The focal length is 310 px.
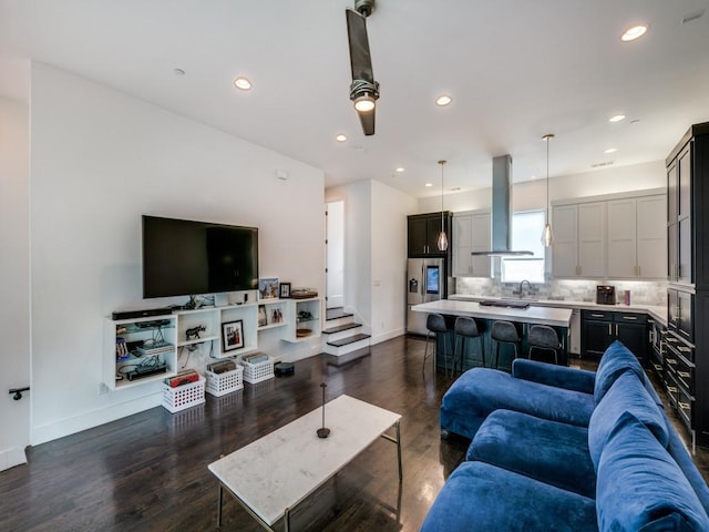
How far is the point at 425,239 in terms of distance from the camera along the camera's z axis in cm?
688

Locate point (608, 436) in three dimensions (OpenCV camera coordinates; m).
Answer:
(1.12, 0.75, 1.35)

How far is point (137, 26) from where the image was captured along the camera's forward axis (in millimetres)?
2189

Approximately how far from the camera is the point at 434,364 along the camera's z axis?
4621 millimetres

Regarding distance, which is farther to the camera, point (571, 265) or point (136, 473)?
point (571, 265)

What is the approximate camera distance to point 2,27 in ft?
7.29

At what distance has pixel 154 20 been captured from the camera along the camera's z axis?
7.01 feet

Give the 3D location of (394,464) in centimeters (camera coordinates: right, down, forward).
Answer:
(31, 154, 238)

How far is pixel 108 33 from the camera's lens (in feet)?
7.48

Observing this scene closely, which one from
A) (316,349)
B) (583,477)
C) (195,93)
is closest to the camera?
(583,477)

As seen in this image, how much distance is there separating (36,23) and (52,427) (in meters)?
3.20

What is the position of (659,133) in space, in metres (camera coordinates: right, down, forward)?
(3.85, -1.67, 3.87)

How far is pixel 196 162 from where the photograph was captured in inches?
144

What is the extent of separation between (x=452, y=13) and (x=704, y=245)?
2787 mm

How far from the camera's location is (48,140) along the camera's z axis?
268 centimetres

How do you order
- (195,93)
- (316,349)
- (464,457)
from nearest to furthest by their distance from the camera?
(464,457) < (195,93) < (316,349)

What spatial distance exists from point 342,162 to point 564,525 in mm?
4768

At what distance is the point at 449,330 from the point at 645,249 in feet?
11.2

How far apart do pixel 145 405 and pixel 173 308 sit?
104 cm

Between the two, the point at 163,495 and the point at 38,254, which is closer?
the point at 163,495

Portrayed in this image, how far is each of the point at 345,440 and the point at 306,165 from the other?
13.9 feet

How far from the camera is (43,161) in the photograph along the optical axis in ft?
8.73

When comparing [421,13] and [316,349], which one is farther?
[316,349]
